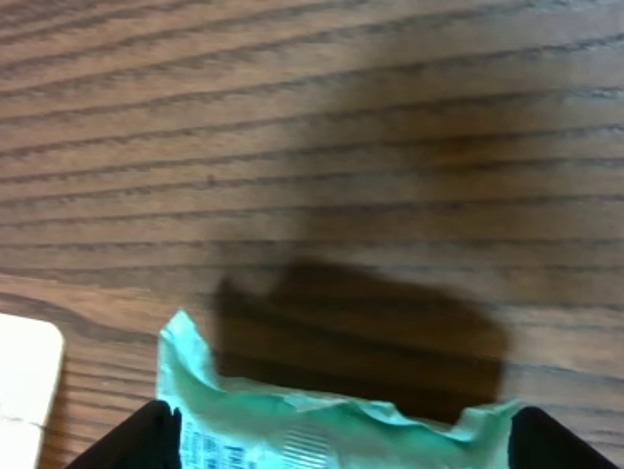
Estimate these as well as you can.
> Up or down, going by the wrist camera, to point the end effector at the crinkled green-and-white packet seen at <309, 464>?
down
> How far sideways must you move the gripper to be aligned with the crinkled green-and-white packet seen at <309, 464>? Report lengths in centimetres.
left 0.9
